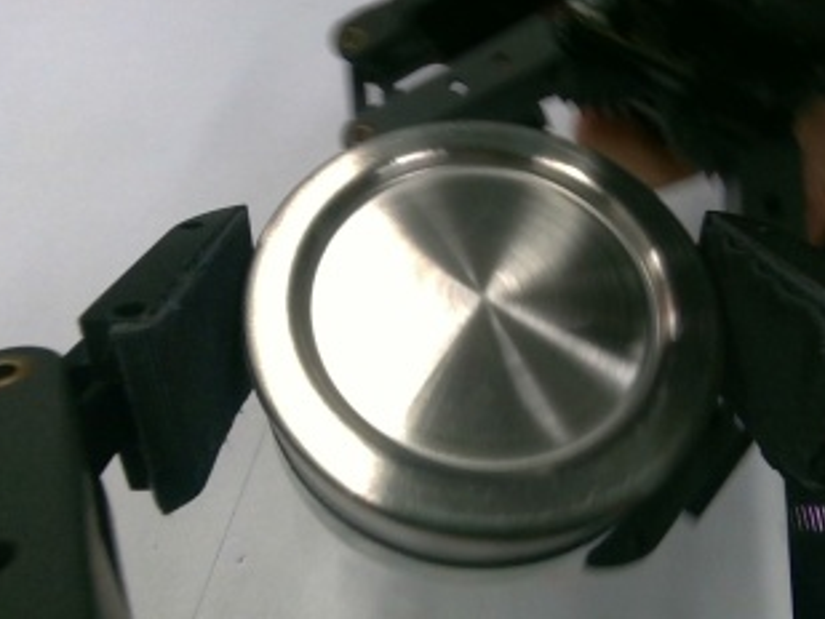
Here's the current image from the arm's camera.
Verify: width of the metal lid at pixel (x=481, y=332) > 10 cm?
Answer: No.
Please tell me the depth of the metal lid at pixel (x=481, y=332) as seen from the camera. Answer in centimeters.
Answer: 8.5
